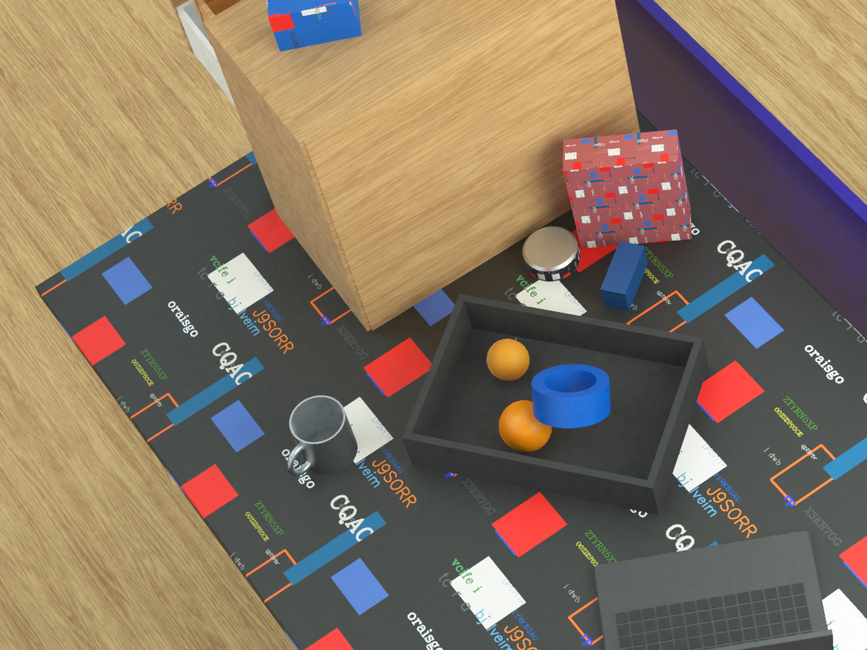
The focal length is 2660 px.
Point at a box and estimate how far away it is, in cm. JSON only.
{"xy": [313, 22], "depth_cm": 374.6}
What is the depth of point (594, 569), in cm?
374.1
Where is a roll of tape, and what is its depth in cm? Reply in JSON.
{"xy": [571, 396], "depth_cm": 375.6}
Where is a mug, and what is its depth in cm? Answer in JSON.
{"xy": [321, 437], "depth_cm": 396.4}
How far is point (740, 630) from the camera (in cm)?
364.4
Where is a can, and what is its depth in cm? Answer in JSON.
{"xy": [551, 253], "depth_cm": 403.9}
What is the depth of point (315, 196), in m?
3.810
